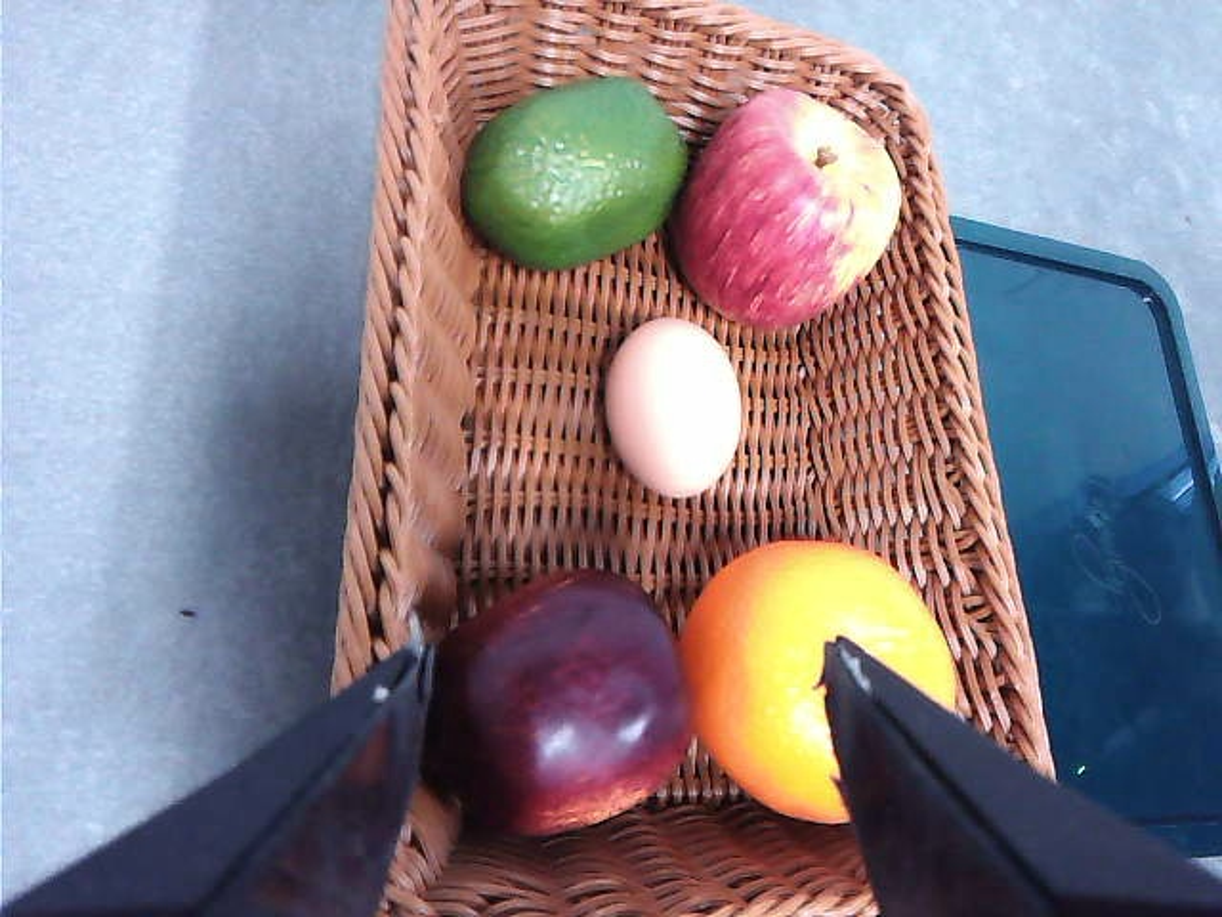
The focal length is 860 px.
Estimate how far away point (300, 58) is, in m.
0.312
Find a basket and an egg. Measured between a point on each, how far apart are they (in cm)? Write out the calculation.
Basket: pixel (489, 486), depth ≈ 27.4 cm
Egg: pixel (673, 383), depth ≈ 26.8 cm
Gap in the image plane ≈ 6.6 cm
Depth gap = 27.4 - 26.8 = 0.6 cm
Total distance = √(gap in the image plane² + depth gap²) = √(6.6² + 0.6²) = 6.6 cm
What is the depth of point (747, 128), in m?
0.277
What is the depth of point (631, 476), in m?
0.291
